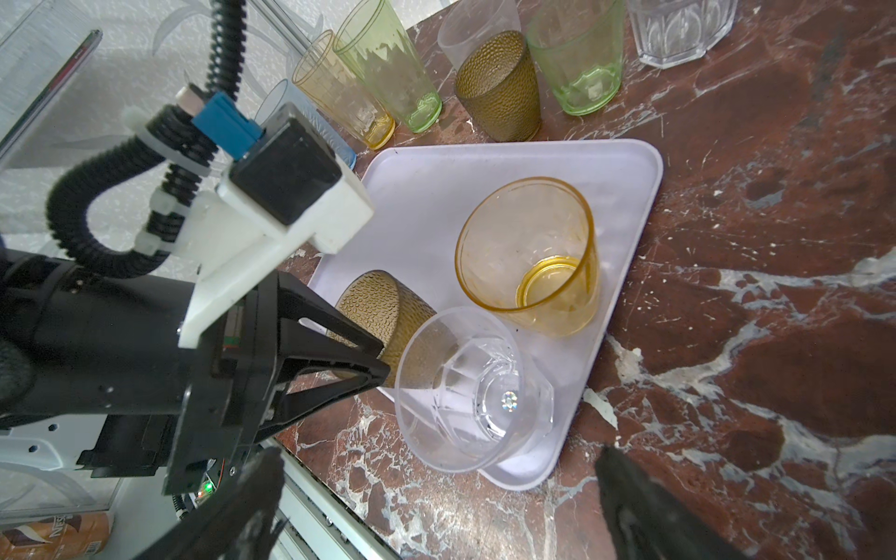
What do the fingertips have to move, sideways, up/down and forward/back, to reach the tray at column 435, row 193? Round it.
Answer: left 0 in, up 0 in and forward 13 in
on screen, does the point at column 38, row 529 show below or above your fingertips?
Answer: below
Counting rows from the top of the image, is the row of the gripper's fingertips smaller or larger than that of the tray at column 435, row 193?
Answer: larger
